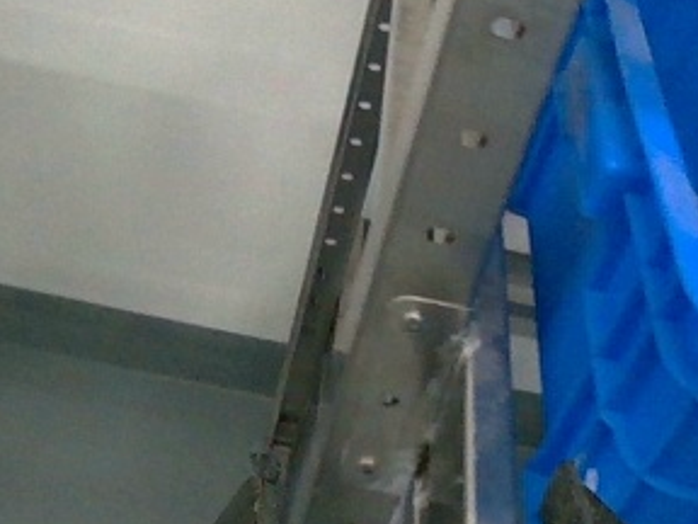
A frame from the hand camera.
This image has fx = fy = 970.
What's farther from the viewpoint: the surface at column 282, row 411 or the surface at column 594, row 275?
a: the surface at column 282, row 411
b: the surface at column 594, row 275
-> a
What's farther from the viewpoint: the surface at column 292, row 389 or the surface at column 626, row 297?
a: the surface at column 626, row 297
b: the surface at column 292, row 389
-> b
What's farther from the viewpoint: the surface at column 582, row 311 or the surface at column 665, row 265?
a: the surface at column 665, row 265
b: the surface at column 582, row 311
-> b
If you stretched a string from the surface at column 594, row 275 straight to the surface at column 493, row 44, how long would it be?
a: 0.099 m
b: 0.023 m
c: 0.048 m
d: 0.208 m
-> a
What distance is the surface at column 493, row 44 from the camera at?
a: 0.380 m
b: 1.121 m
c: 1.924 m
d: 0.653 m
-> a
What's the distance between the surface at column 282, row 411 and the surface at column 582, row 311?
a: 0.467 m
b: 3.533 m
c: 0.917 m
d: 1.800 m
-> c
